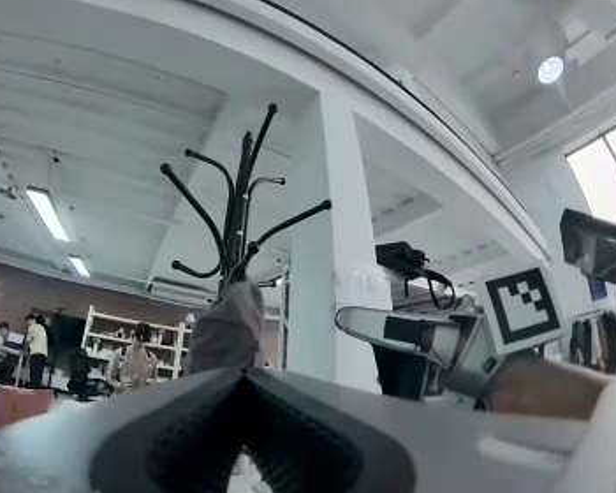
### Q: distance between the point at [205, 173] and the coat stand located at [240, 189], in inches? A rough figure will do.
63 in.

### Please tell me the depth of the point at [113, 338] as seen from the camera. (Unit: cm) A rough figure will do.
341 cm.

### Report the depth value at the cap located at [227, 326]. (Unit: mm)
357 mm.

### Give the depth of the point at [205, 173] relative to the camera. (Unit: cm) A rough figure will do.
196 cm.

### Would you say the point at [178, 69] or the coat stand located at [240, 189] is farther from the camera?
The point at [178, 69].

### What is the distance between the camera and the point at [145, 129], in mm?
1481 mm.

